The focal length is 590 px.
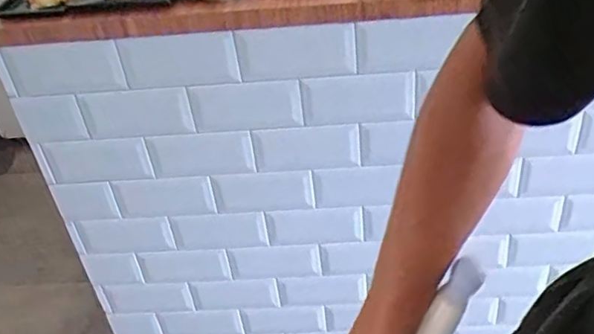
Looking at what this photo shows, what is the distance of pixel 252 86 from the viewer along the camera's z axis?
1.037 metres

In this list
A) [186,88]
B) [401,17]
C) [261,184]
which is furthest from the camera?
[261,184]

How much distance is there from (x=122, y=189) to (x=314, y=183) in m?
0.389

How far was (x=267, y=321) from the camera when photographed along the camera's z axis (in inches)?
55.91

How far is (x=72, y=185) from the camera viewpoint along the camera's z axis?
3.923ft

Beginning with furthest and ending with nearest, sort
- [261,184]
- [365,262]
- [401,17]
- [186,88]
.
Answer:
[365,262], [261,184], [186,88], [401,17]

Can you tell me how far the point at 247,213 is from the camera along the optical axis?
3.973 feet

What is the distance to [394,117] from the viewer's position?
1053 mm

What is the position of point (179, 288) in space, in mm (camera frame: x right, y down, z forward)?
(-267, 276, 1366)

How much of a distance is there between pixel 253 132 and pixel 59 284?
3.626 ft

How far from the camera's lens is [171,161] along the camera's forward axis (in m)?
1.153

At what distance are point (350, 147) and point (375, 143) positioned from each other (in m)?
0.046

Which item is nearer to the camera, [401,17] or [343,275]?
[401,17]

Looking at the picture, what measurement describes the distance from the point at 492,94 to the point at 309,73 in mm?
675

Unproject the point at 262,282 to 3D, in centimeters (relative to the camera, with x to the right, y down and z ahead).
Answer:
(-7.6, 25.8, 133.7)

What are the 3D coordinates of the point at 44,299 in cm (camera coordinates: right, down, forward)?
(-76.8, 40.2, 183.8)

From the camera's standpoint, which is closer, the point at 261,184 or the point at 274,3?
the point at 274,3

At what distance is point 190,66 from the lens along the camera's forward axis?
101.0 centimetres

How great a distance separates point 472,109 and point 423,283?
129 millimetres

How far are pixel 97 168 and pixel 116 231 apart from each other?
0.544ft

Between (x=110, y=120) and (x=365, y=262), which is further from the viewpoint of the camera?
(x=365, y=262)

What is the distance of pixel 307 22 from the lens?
960 mm

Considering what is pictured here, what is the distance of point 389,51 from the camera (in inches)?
38.87
